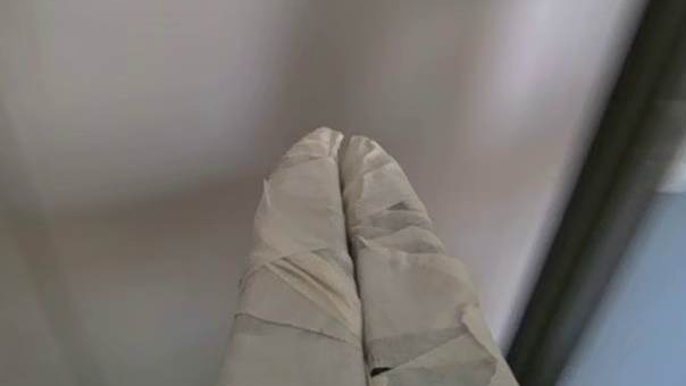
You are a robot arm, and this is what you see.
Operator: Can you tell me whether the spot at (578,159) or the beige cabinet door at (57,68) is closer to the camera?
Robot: The beige cabinet door at (57,68).
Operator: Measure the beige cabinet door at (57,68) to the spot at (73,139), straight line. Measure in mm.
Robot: 63 mm.
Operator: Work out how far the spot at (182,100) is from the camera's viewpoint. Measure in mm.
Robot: 541 mm.
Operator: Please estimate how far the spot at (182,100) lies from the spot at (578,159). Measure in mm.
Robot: 440 mm.
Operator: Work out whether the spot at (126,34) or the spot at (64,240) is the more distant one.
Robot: The spot at (64,240).
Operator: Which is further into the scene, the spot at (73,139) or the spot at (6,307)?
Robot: The spot at (6,307).
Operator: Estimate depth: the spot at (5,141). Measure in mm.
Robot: 504 mm.
